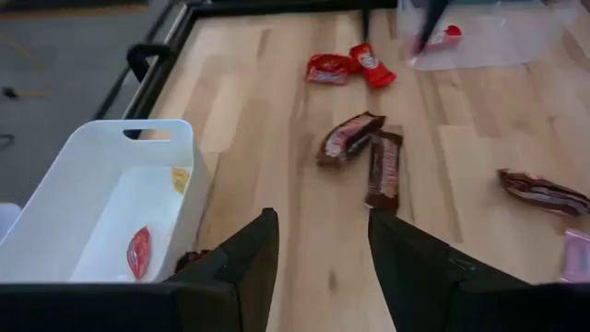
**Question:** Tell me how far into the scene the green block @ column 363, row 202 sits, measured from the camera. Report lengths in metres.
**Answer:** not visible

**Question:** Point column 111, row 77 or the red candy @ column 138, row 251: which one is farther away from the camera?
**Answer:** point column 111, row 77

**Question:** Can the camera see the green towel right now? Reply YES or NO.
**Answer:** NO

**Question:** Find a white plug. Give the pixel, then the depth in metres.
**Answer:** no white plug visible

